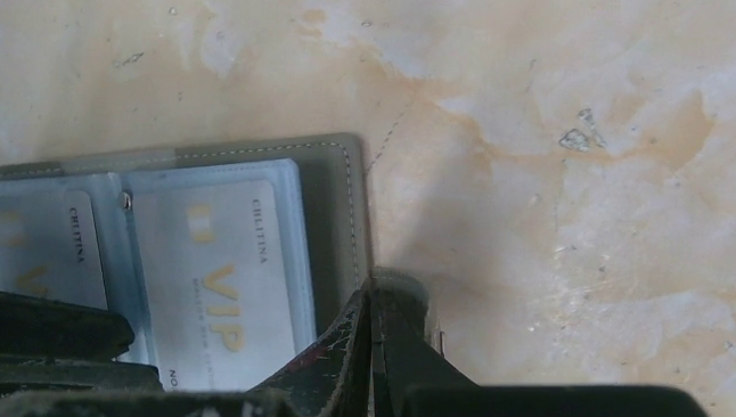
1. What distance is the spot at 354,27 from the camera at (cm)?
Around 15 cm.
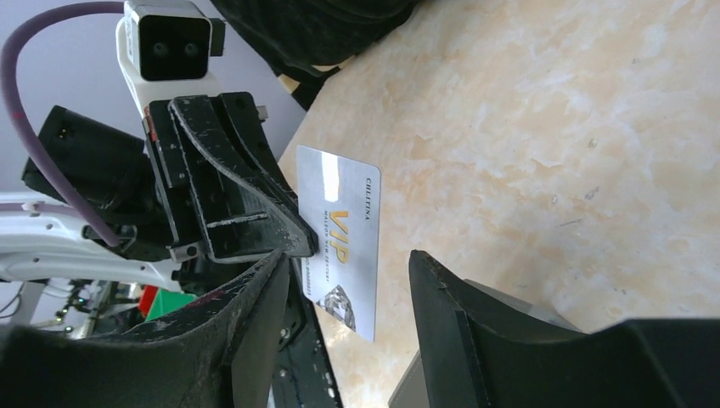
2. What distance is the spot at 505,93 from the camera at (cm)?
Around 34 cm.
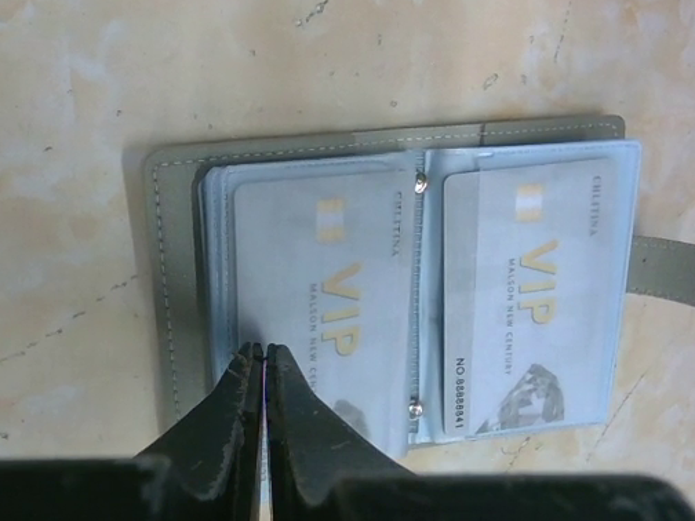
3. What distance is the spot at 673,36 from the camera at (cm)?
Around 22 cm.
